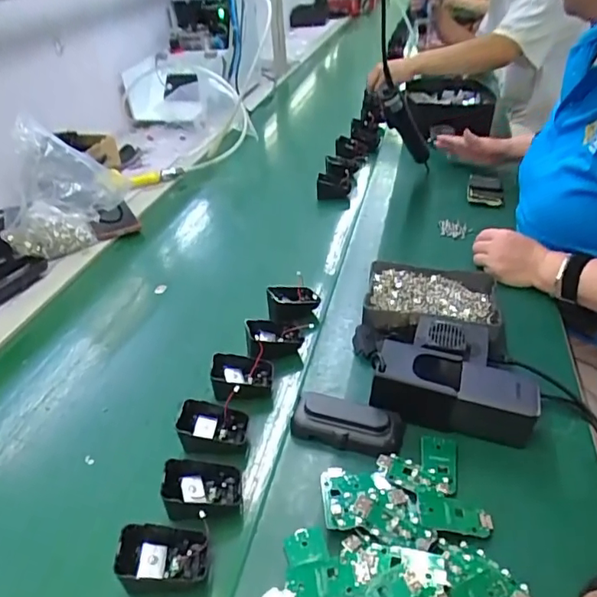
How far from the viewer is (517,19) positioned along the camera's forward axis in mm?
1498

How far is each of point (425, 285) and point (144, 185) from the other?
2.211 feet

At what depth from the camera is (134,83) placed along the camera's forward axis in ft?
4.715

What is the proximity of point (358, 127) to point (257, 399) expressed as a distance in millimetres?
843

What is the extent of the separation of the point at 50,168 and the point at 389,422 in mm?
656

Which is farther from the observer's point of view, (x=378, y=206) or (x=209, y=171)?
(x=209, y=171)

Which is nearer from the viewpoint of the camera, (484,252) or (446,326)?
(446,326)

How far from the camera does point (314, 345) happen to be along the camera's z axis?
2.107 feet

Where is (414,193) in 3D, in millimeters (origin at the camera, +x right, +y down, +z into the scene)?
(223, -202, 1008)

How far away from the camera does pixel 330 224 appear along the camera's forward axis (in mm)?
1035

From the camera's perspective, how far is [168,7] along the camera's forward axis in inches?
61.26

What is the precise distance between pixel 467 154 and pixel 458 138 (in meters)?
0.039

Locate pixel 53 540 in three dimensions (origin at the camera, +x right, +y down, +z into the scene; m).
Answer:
(-0.253, 0.250, 0.540)

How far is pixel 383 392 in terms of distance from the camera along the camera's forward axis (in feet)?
1.711

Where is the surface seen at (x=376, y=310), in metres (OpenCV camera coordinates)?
(0.096, 0.014, 0.638)

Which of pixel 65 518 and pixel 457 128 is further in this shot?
pixel 457 128

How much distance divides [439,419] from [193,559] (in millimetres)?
262

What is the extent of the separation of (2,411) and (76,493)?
13.1 centimetres

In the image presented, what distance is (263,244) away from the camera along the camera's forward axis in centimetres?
108.2

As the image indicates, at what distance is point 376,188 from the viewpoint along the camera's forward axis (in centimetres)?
101.3

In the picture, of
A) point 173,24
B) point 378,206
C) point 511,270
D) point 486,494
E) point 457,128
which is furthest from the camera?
point 173,24

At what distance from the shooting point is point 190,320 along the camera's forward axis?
1220mm

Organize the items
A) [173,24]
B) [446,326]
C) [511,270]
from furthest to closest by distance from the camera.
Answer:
[173,24] > [511,270] > [446,326]
